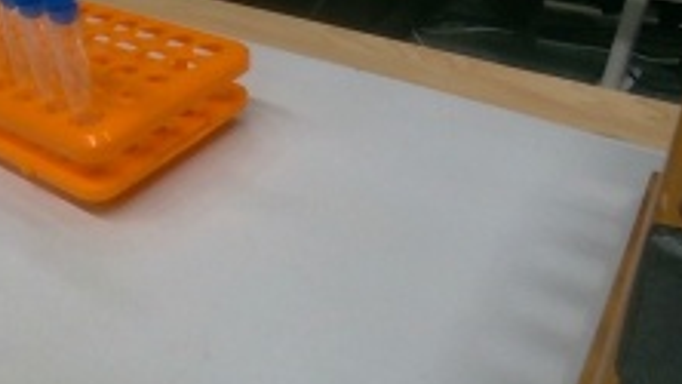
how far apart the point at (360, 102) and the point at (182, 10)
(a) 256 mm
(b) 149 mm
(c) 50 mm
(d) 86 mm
a
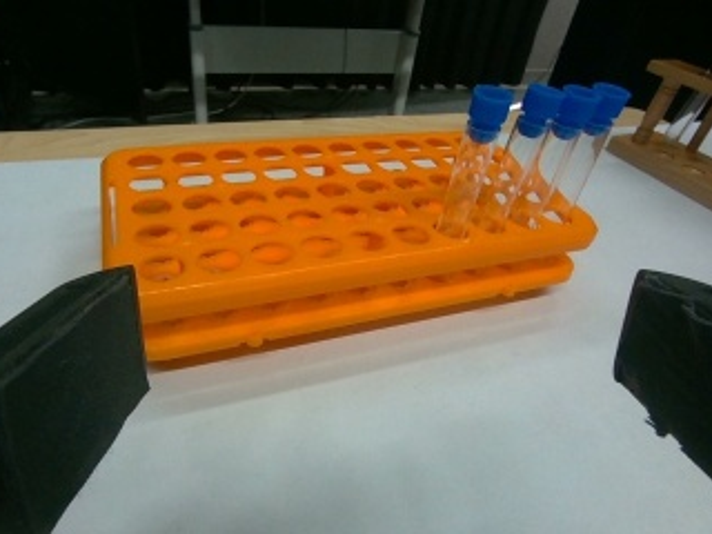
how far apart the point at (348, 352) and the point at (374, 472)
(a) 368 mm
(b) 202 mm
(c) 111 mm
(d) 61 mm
d
